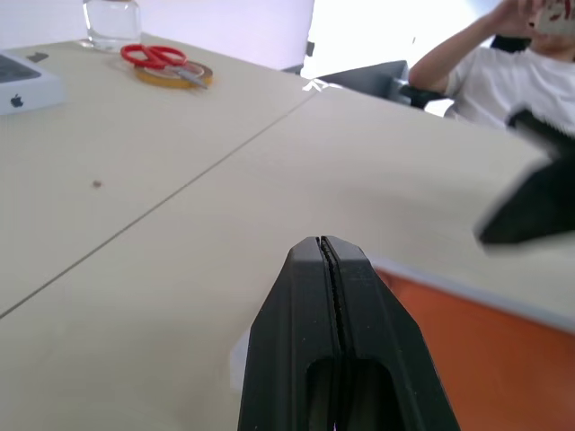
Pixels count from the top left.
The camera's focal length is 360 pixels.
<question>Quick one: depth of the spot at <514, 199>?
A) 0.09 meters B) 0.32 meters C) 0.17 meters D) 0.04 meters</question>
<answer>C) 0.17 meters</answer>
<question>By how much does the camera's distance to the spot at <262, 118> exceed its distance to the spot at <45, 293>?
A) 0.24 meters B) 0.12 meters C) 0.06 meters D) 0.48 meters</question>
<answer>A) 0.24 meters</answer>
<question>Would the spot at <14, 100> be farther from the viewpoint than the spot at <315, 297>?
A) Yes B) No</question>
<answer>A) Yes</answer>
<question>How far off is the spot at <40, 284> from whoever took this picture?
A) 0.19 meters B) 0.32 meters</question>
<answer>A) 0.19 meters</answer>
